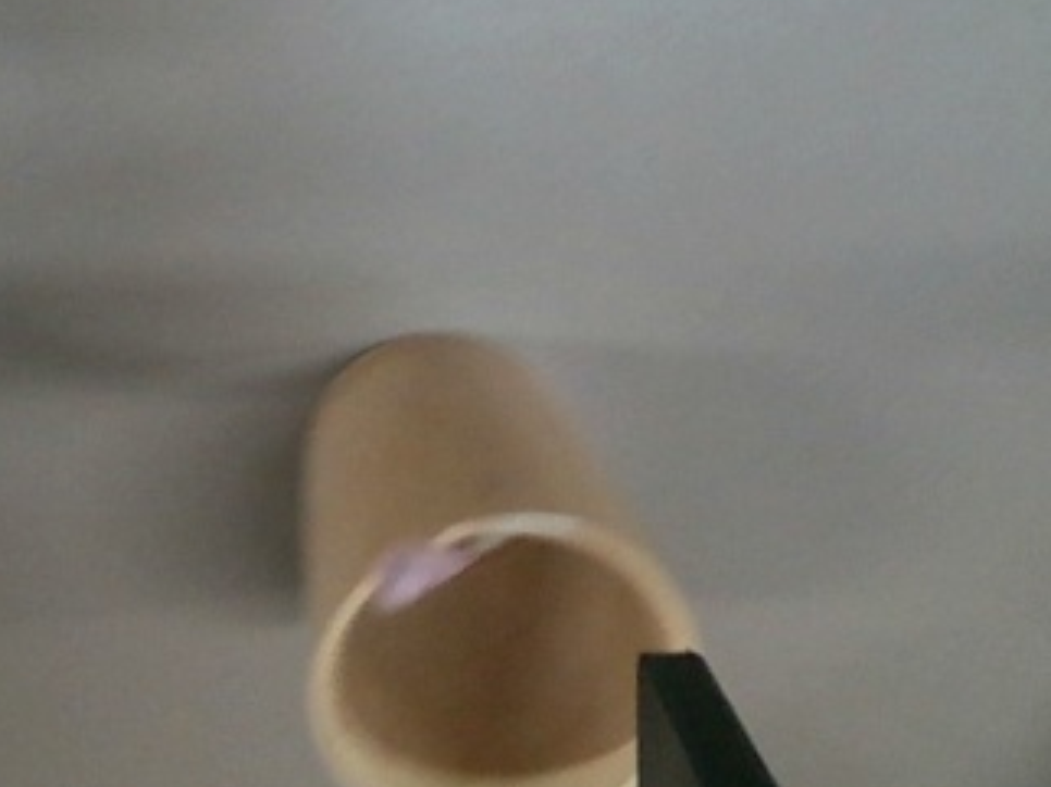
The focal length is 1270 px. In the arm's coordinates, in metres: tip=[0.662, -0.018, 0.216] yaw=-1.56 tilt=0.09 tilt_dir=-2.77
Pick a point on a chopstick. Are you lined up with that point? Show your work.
Chopstick: at (432, 569)
Where the gripper would land: (285, 269)
Offset right in the image ≈ 0.031 m
Offset up in the image ≈ -0.033 m
Image right, in the arm's axes = (cos(yaw), sin(yaw)) = (cos(-1.56), sin(-1.56)) = (0.011, -1.000)
Image up, in the arm's axes = (-sin(yaw), cos(yaw)) = (1.000, 0.011)
Move = offset right · image right + offset up · image up = 0.031 · (0.011, -1.000) + (-0.033) · (1.000, 0.011) = (-0.033, -0.031) m
Goal = tip + move = (0.662, -0.018) + (-0.033, -0.031) = (0.629, -0.049) m
Length of the move = √((-0.033)² + (-0.031)²) = 0.045 m
Lined up (within 0.02 m)? 0.045 ≥ 0.02, so no
